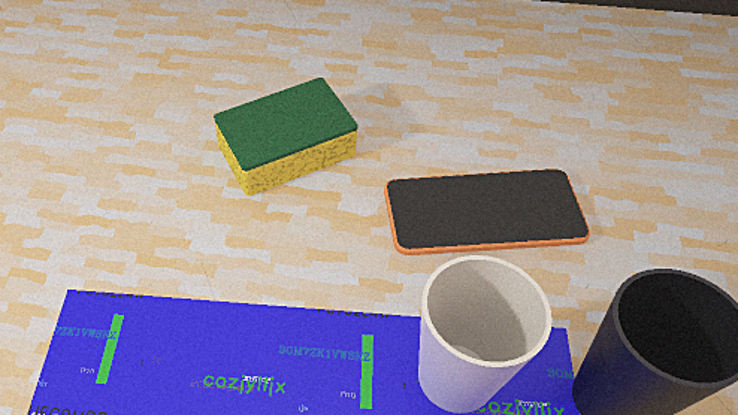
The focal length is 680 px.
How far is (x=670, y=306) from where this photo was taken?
451mm

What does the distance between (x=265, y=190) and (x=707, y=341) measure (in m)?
0.333

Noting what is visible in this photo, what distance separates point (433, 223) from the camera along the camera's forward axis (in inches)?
22.35

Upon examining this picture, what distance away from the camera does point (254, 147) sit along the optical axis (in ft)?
1.840

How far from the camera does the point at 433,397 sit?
1.557 feet

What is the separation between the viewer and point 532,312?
433mm

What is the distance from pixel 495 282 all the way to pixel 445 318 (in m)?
0.049

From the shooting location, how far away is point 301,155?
0.573 metres

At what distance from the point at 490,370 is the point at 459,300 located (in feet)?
0.243

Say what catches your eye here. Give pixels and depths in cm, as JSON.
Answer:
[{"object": "phone", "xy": [484, 212], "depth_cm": 57.8}, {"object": "cup", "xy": [480, 327], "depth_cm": 48.4}, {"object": "sponge", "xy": [286, 135], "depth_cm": 57.1}]

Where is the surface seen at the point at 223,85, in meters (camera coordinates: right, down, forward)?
(-0.144, -0.120, 0.660)

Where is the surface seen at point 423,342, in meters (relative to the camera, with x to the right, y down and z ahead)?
(0.032, 0.084, 0.433)

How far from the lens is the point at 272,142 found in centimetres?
56.5

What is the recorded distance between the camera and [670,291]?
1.451 ft

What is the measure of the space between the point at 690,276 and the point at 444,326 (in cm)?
14.9
